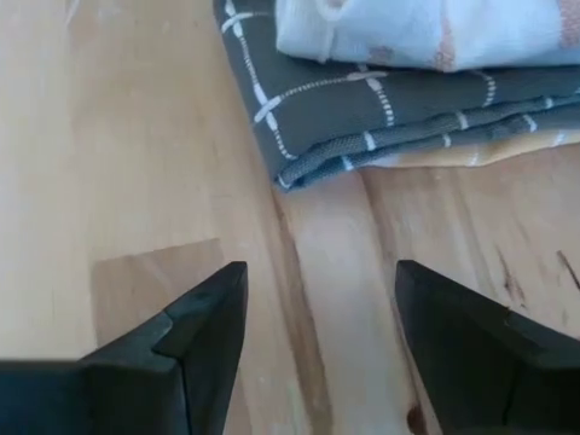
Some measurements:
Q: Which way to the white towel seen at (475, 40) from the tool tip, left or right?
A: right
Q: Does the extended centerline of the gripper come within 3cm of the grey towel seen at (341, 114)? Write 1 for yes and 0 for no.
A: 0
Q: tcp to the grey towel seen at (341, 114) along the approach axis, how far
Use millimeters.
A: 21mm
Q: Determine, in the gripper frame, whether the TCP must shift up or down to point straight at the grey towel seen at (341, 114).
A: up
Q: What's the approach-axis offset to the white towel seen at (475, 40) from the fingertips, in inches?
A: 1.0in
